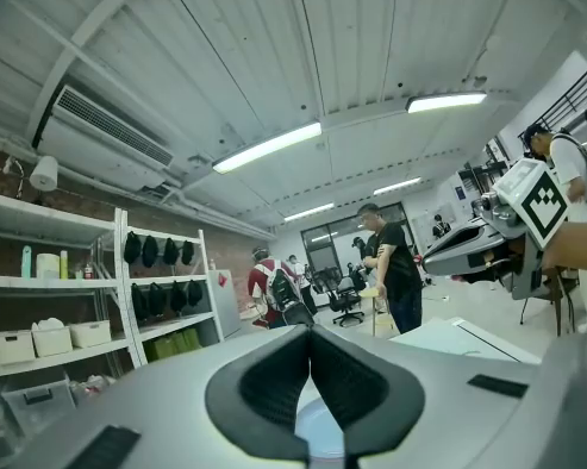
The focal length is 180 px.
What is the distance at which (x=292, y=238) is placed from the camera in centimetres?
550.3

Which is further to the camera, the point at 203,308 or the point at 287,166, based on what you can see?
the point at 287,166

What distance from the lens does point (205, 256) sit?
207.7cm

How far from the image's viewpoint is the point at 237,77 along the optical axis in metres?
1.303

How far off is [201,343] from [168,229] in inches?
65.21

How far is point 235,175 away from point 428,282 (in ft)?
16.642

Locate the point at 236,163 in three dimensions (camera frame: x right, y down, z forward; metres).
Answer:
(-0.639, -0.783, 1.900)

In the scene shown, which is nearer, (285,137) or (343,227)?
(285,137)

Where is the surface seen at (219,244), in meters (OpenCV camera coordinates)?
(-1.508, 0.205, 3.576)

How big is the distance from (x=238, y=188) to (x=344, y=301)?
2983mm

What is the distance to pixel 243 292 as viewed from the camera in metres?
3.812

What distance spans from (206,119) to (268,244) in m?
4.406

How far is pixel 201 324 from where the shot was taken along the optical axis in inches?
76.64

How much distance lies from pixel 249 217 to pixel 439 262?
4.403 m

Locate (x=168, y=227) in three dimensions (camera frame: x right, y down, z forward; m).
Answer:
(-1.858, -0.098, 2.426)

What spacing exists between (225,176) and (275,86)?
169.5 centimetres

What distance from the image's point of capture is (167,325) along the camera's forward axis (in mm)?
1390

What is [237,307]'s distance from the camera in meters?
2.446

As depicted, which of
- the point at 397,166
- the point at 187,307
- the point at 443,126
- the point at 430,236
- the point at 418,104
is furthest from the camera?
the point at 430,236

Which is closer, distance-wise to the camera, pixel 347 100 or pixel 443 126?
pixel 347 100

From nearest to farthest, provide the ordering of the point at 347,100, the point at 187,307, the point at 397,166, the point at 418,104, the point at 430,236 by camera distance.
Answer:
the point at 418,104
the point at 347,100
the point at 187,307
the point at 397,166
the point at 430,236

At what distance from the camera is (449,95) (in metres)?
1.298

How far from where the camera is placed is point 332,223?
209.55 inches
